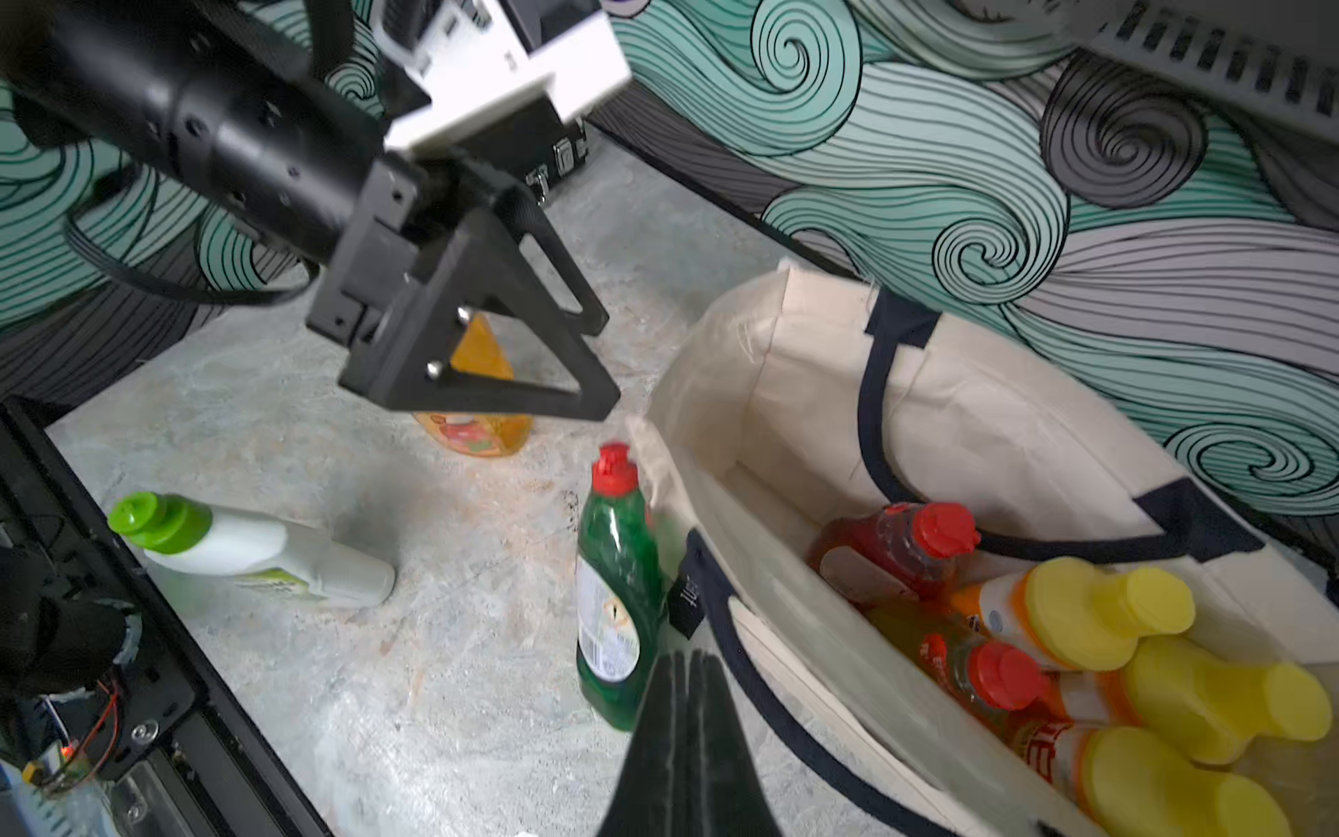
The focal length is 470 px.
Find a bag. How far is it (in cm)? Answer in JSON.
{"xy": [834, 402], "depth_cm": 35.2}
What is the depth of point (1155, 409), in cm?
51.1
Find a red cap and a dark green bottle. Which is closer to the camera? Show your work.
Red cap: pixel (1006, 675), depth ≈ 24.4 cm
Dark green bottle: pixel (621, 597), depth ≈ 27.8 cm
Compare the depths: 24.4 < 27.8
Closer: red cap
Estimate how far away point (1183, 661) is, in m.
0.23
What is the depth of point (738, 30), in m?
0.54
